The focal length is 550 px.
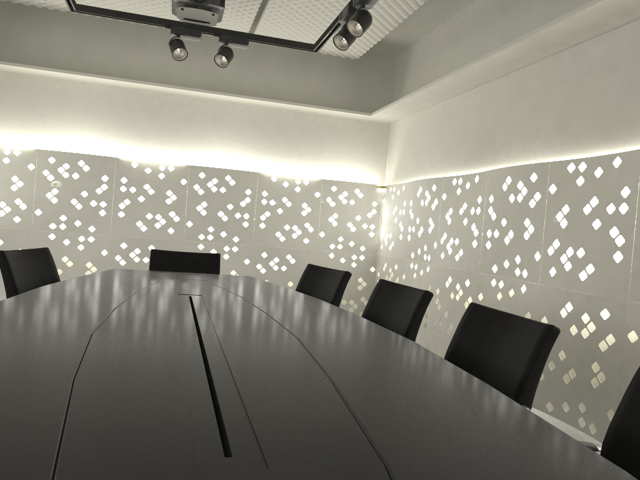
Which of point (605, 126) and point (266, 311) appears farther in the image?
point (605, 126)

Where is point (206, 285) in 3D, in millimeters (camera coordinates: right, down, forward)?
(-523, 209, 2554)

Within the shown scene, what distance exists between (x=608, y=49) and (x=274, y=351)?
235cm

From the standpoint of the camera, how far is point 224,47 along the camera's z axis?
10.9 feet

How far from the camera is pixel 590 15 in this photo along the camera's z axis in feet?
8.24

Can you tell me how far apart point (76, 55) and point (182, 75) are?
867 millimetres

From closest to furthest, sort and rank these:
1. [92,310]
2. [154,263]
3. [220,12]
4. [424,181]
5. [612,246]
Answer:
[92,310] → [612,246] → [154,263] → [220,12] → [424,181]

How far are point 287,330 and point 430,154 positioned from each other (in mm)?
3165

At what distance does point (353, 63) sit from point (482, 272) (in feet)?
8.76

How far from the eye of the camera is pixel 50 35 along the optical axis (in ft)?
15.0

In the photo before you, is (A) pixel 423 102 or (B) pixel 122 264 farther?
(B) pixel 122 264

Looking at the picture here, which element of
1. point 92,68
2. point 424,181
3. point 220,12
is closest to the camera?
point 220,12

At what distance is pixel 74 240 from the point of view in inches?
180

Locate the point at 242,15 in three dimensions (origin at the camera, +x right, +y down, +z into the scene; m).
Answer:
(-0.58, -1.67, 4.13)

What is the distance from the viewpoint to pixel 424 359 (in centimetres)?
138

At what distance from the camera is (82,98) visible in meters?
4.65

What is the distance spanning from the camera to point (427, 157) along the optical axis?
14.8ft

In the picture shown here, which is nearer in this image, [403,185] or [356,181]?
[403,185]

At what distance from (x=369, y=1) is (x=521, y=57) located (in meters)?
1.10

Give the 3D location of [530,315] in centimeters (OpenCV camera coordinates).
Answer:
(114, 41, 300)

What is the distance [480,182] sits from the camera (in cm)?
359

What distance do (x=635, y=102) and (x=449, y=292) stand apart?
1753 millimetres

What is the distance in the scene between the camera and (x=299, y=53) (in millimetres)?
5110
